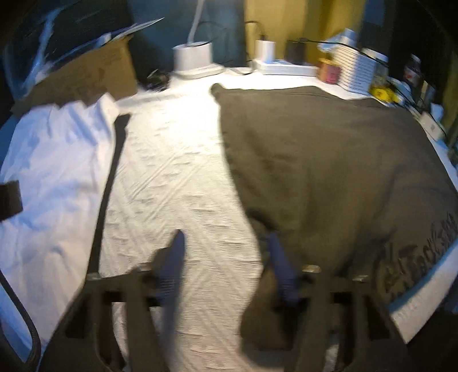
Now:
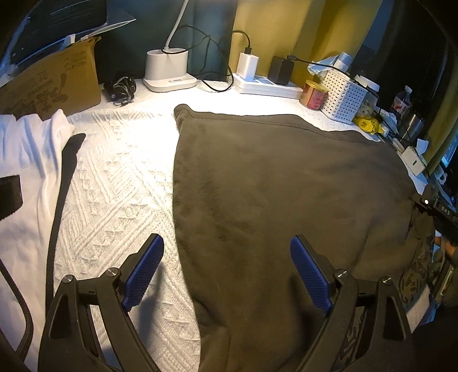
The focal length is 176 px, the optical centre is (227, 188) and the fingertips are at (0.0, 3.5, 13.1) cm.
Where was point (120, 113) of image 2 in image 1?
[160, 95]
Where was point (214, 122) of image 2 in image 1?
[246, 96]
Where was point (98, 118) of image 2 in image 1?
[140, 101]
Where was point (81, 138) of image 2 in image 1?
[126, 117]
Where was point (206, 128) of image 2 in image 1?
[239, 101]
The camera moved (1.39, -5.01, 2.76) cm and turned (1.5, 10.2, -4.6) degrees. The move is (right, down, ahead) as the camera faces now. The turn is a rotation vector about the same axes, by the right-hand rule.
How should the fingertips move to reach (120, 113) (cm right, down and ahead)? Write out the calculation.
Match in image 1: (160, 95)
Lens distortion: too large to triangulate
Depth ≈ 20.7 cm
Right of the camera ≈ -15.8 cm
Down from the camera ≈ -11.1 cm
From the fingertips = (right, down, depth) - fingertips = (-15.8, -11.1, 20.7) - (0.0, 3.5, 13.1) = (-15.8, -14.6, 7.6) cm
Between the fingers? no
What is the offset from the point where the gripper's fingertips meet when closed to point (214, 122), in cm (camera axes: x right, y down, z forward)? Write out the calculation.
Match in image 1: (246, 96)
Lens distortion: too large to triangulate
Depth ≈ 21.9 cm
Right of the camera ≈ -1.7 cm
Down from the camera ≈ -8.6 cm
From the fingertips = (right, down, depth) - fingertips = (-1.7, -8.6, 21.9) - (0.0, 3.5, 13.1) = (-1.7, -12.1, 8.8) cm
Between the fingers? no
